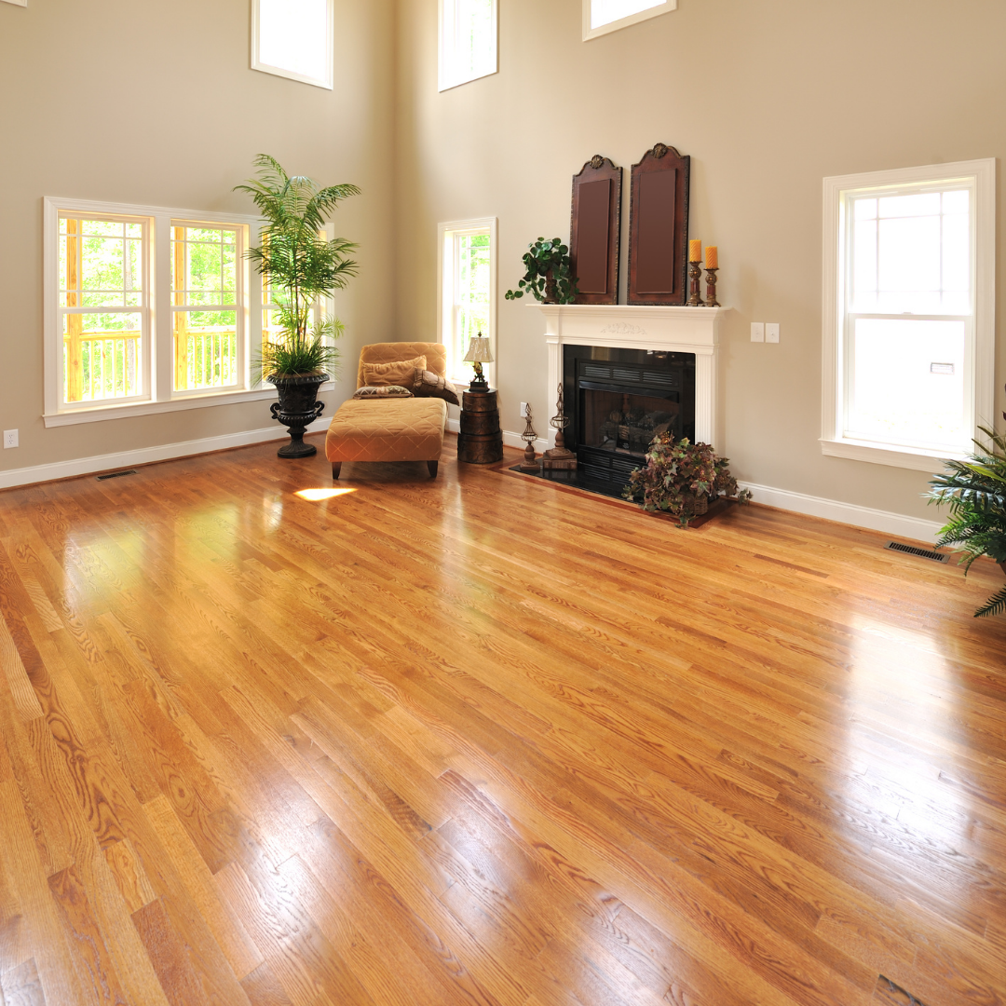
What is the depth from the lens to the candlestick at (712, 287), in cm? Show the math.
Edge pixels: (713, 268), (712, 306)
True span across the view ~ 26.2 cm
Span in pixels = sqrt((713 - 712)**2 + (306 - 268)**2) = 38 px
Focal length ~ 690 px
Distance from the camera = focal length * true span / span in pixels = 690 * 26.2 / 38 = 475.7 cm
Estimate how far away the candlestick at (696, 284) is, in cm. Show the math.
Edge pixels: (698, 262), (694, 306)
True span across the view ~ 30.5 cm
Span in pixels = sqrt((698 - 694)**2 + (306 - 262)**2) = 44 px
Distance from the camera = focal length * true span / span in pixels = 690 * 30.5 / 44 = 478.3 cm
